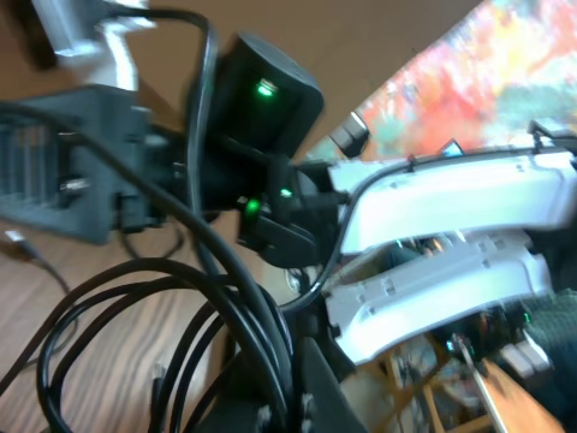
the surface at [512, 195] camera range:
11.3 in
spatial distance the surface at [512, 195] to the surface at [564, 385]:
68.9 in
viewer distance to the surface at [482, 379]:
53.7 in
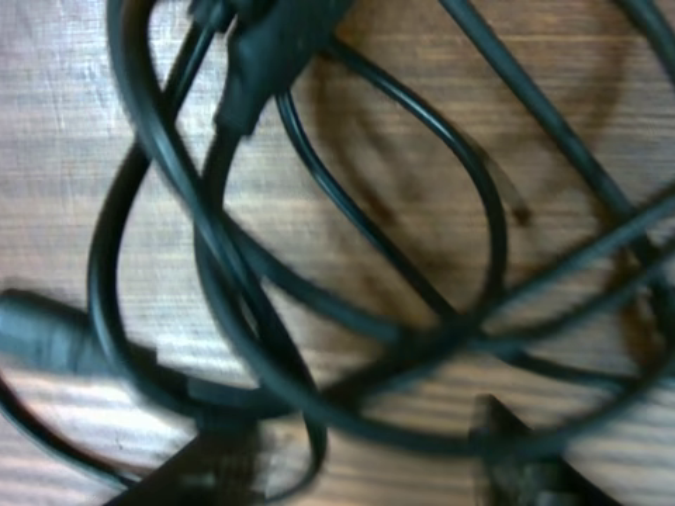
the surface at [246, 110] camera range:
3.2 in
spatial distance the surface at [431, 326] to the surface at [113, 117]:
3.5 in
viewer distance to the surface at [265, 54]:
3.1 in
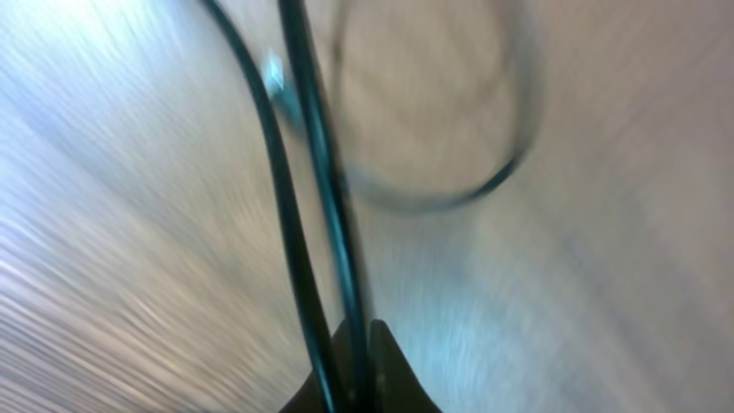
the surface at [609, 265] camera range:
6.9 in
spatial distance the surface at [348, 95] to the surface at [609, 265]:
5.7 in
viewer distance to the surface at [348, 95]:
4.9 in
